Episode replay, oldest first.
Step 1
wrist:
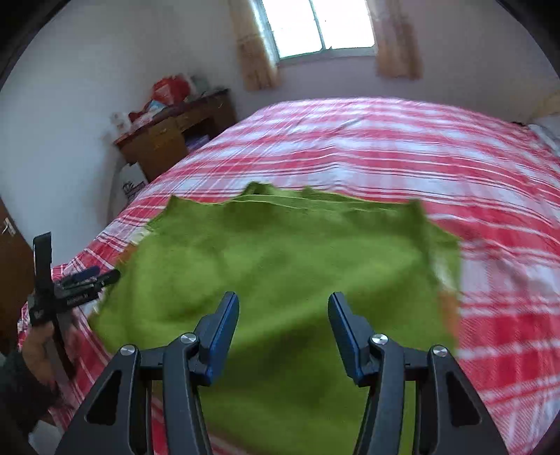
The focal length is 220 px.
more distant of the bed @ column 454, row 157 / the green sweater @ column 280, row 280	the bed
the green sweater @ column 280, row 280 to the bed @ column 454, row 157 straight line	420 mm
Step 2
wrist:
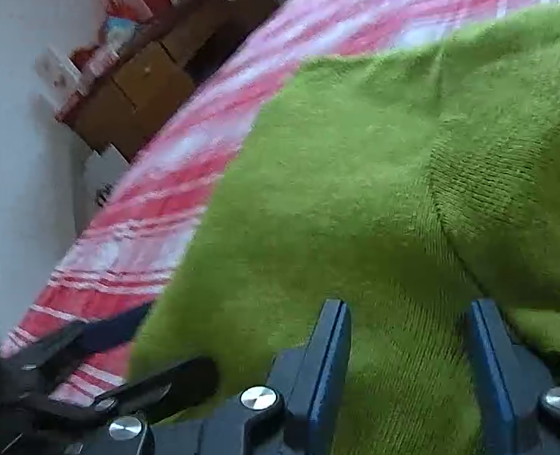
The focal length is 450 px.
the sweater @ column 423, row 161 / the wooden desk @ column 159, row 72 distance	1794 mm
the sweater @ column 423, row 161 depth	163 mm
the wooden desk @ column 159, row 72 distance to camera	1754 mm
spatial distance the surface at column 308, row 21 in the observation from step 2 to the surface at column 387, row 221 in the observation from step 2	631 mm
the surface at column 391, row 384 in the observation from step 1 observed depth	50 mm
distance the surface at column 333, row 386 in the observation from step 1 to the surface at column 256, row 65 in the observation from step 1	2191 mm
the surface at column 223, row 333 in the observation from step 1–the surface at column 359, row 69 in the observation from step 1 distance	2029 mm
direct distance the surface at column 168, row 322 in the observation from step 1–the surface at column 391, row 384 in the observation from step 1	196 mm
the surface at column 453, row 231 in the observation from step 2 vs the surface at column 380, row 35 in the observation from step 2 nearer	the surface at column 453, row 231 in the observation from step 2
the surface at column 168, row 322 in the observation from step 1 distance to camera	177 mm
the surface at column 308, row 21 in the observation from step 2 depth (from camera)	685 mm
